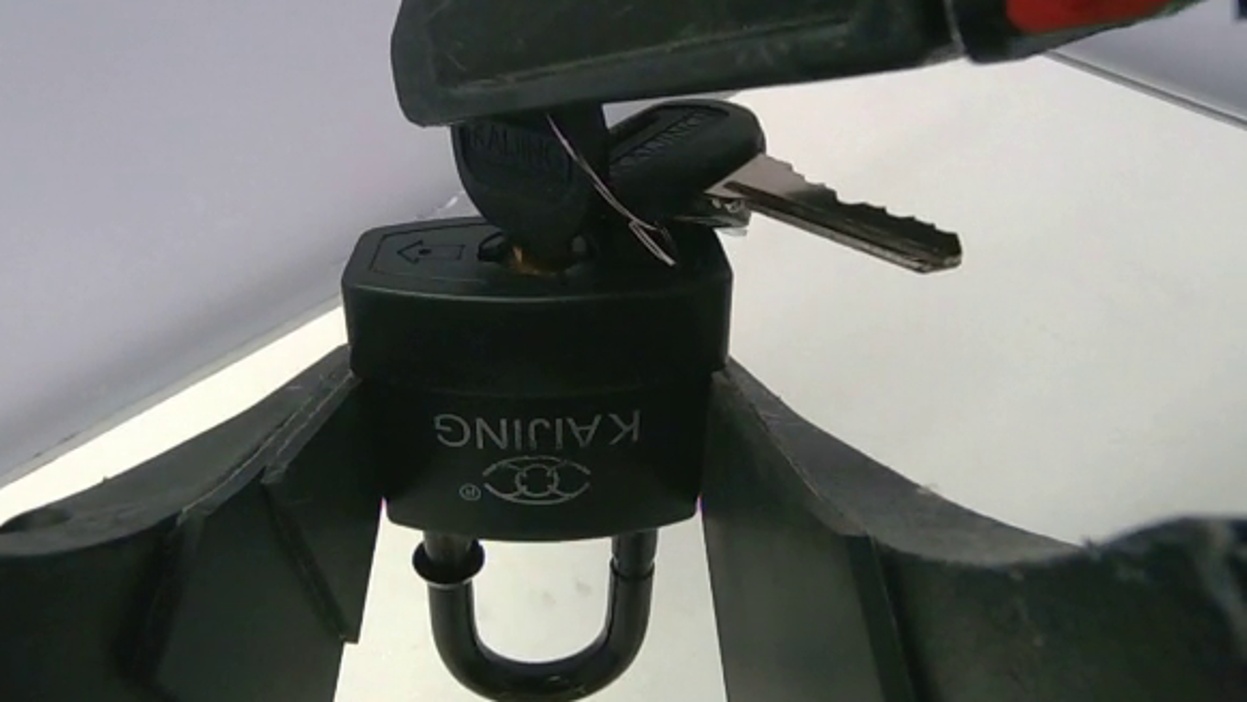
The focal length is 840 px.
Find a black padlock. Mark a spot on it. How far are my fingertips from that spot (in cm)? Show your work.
Where the fingertips would meet: pixel (543, 359), depth ≈ 15.0 cm
Black padlock: pixel (539, 400), depth ≈ 12.0 cm
Ahead = object depth − fingertip depth = 12.0 − 15.0 = -3.0 cm
Right of the fingertips ≈ 0.0 cm
Down from the fingertips ≈ 0.3 cm
Distance = √(ahead² + right² + down²) = √((-3.0)² + 0.0² + 0.3²) = 3.0 cm
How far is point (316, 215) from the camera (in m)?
0.547
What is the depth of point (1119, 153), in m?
0.506
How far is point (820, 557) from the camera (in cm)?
7.1
